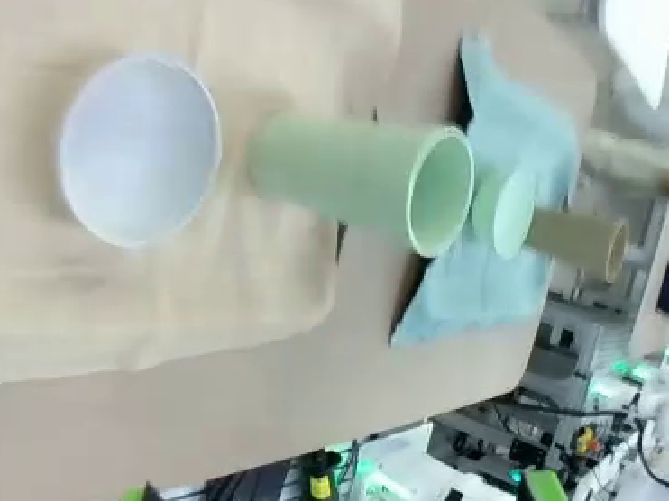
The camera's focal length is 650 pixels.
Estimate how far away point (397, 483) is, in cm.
108.0
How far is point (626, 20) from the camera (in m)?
1.183
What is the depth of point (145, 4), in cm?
38.2
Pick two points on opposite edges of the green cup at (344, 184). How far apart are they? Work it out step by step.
Actual span ≈ 17.2 cm
Endpoints: (250, 177), (471, 194)
Span in the image = √((471 - 250)² + (194 - 177)²) = 222 px
